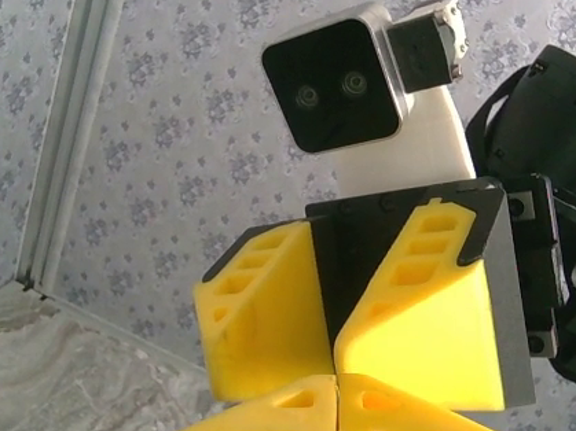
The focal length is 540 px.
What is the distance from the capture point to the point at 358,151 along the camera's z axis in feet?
0.62

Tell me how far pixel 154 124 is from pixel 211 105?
0.09 metres

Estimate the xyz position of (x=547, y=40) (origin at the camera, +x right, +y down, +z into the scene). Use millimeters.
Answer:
(292, -197, 580)

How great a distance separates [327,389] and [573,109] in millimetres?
187

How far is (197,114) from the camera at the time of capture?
0.72 m

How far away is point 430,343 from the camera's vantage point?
0.369 ft

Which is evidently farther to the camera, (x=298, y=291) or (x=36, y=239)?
(x=36, y=239)

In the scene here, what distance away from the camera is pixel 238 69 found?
2.244 ft

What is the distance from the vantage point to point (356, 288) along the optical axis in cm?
19.2

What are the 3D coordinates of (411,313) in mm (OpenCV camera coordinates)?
(26, 20, 111)

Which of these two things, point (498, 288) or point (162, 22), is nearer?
point (498, 288)

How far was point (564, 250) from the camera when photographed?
243mm

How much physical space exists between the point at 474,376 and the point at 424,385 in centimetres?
1.2

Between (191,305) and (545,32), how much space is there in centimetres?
60.8

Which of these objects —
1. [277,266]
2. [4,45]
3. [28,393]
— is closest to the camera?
[277,266]

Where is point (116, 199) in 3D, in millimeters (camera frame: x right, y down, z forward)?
(-247, -23, 798)

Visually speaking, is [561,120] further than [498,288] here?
Yes

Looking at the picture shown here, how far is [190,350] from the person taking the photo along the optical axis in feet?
2.84

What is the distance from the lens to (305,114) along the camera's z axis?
18.8 centimetres

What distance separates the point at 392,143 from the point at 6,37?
558 mm

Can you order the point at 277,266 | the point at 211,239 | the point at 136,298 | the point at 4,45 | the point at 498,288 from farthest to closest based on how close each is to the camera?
the point at 136,298, the point at 211,239, the point at 4,45, the point at 277,266, the point at 498,288

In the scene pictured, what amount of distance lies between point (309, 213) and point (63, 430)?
569mm

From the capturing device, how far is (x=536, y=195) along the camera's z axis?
171 millimetres
